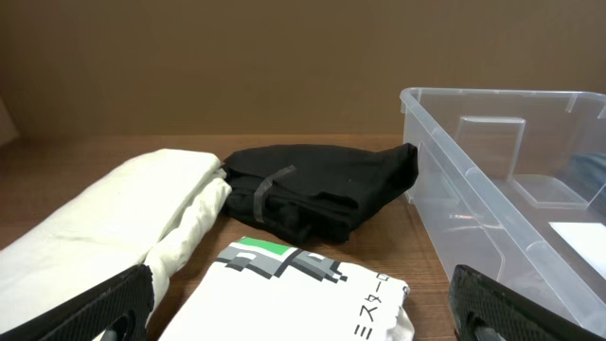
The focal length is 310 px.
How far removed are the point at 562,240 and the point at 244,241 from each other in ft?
1.20

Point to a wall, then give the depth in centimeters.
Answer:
[312, 66], 56.0 centimeters

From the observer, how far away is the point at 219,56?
1.796 ft

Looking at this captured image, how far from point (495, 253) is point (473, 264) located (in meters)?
0.04

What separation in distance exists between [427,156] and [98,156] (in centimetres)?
53.5

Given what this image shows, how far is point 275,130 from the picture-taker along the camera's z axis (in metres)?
0.62

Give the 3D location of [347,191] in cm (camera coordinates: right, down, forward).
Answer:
(4.5, 2.2, 32.6)

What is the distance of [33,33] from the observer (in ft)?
1.71

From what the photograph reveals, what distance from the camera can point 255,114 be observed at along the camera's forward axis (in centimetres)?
60.1

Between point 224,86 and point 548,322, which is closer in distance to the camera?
point 548,322

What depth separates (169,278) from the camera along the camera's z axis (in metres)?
0.31

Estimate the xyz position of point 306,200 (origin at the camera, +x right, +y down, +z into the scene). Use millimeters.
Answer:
(2, 32, 338)

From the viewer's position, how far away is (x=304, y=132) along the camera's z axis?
0.62m

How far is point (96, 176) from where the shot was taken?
478 millimetres

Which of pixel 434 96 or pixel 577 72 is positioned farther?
pixel 577 72

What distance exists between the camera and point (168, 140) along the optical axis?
1.952ft

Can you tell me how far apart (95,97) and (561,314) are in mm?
710

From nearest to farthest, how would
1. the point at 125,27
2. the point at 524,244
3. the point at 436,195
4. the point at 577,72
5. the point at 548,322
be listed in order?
1. the point at 548,322
2. the point at 524,244
3. the point at 436,195
4. the point at 125,27
5. the point at 577,72

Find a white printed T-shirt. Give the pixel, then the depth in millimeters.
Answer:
(303, 294), 255 millimeters
